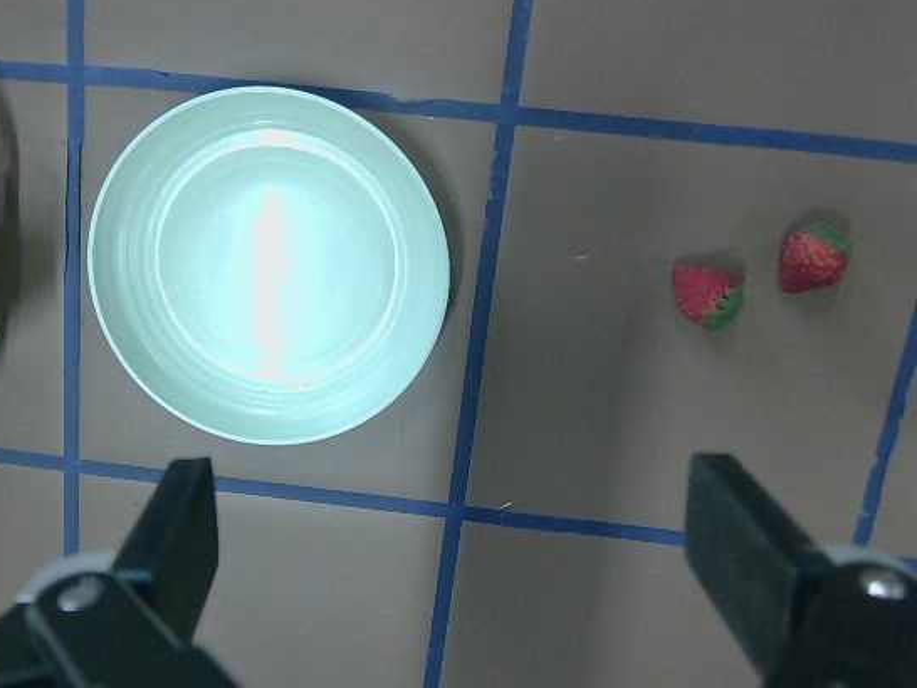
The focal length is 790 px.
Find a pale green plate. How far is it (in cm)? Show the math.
Location: (269, 267)
Edges: (105, 184), (431, 347)
Size in the image = sqrt((431 - 105)**2 + (347 - 184)**2) = 364 px
Real size ~ 19.6 cm
Depth = focal length * real size / size in the image = 790 * 19.6 / 364 = 42.5 cm
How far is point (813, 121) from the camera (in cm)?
41.2
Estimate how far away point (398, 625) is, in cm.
49.5
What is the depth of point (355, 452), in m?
0.471
